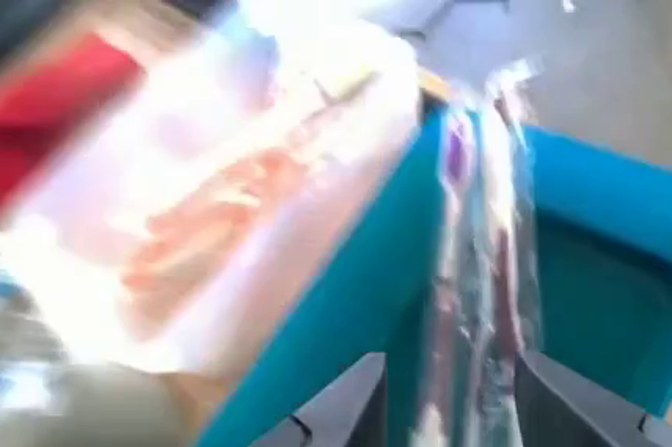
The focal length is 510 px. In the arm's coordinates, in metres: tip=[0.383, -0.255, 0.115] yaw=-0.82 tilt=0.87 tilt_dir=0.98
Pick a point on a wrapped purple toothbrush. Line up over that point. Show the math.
Wrapped purple toothbrush: at (471, 267)
Going straight down, the gripper lands at: (502, 441)
Gap right in the image: about -0.006 m
Gap up in the image: about 0.063 m
Image right, in the arm's axes = (cos(yaw), sin(yaw)) = (cos(-0.82), sin(-0.82)) = (0.682, -0.731)
Image up, in the arm's axes = (-sin(yaw), cos(yaw)) = (0.731, 0.682)
Move = gap right * image right + gap up * image up = -0.006 * (0.682, -0.731) + 0.063 * (0.731, 0.682) = (0.042, 0.047) m
New position = tip + move = (0.383, -0.255) + (0.042, 0.047) = (0.425, -0.208) m
Distance to move = sqrt(0.042^2 + 0.047^2) = 0.063 m
Lined up before moving (within 0.02 m)? 0.063 >= 0.02, so no
